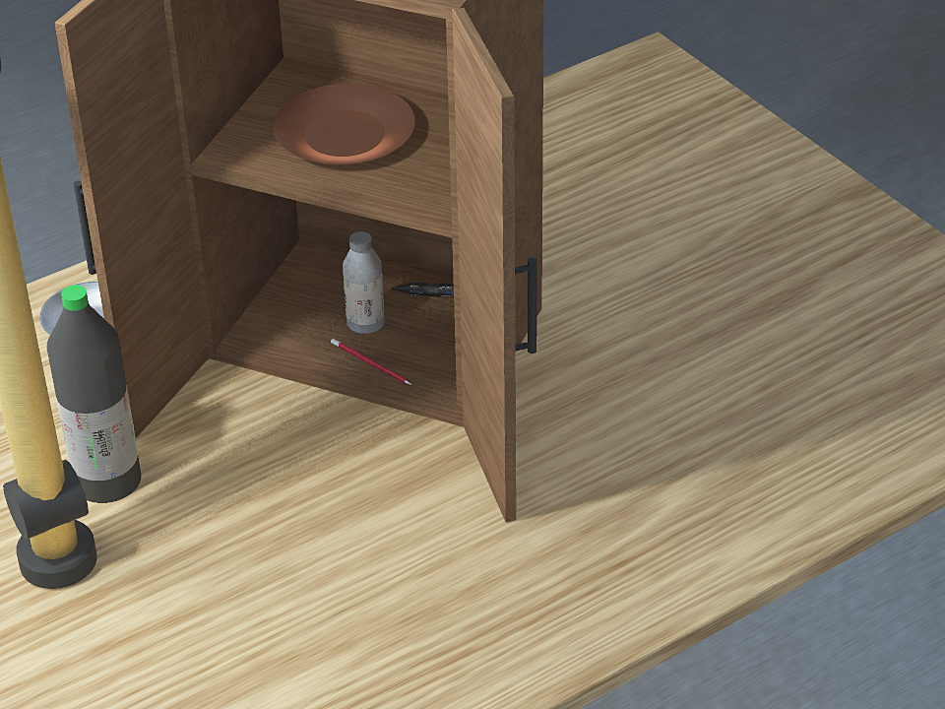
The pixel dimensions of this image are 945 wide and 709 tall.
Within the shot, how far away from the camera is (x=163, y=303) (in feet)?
9.177

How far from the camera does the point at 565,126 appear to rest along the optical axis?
11.040 feet

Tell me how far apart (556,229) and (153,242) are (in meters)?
0.688

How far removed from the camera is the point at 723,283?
3064 mm

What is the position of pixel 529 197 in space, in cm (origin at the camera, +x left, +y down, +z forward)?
(-7.5, -20.8, 284.3)

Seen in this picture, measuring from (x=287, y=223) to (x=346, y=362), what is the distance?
268 mm

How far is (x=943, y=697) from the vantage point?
3470 millimetres

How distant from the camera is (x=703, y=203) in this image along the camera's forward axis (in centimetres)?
320.8

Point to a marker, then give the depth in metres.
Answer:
(426, 289), 3.014 metres

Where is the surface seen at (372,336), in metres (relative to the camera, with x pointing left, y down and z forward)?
(0.138, -0.025, 2.963)

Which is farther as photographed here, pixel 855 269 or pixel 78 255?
pixel 78 255

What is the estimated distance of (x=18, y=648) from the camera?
2563mm

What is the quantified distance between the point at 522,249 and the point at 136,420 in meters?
0.558

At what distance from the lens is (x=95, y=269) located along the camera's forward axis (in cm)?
264.8

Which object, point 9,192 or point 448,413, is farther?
point 9,192

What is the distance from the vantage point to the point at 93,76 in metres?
2.493

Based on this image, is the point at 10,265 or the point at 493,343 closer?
the point at 10,265

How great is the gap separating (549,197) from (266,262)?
461 mm
